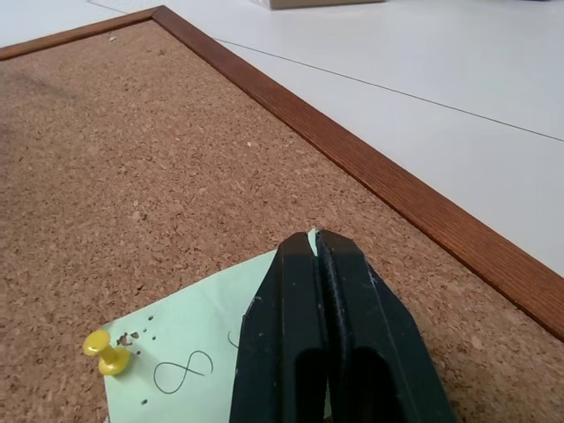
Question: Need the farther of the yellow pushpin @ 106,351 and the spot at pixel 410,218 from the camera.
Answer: the spot at pixel 410,218

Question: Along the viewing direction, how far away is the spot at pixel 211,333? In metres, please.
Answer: approx. 0.099 metres

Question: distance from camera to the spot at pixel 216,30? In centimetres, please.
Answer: approx. 27.9 centimetres

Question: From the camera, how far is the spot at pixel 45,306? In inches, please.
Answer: approx. 4.3 inches

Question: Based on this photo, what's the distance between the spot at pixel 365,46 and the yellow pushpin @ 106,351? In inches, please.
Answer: approx. 9.7 inches

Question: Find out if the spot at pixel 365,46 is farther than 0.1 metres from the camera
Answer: yes

